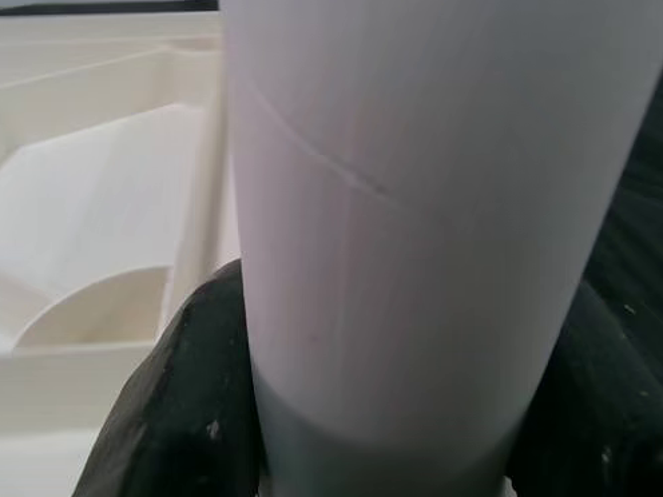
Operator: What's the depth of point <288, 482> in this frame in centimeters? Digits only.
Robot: 6.6
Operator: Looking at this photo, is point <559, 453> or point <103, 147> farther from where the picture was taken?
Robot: point <103, 147>
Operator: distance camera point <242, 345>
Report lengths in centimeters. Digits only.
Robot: 6.4
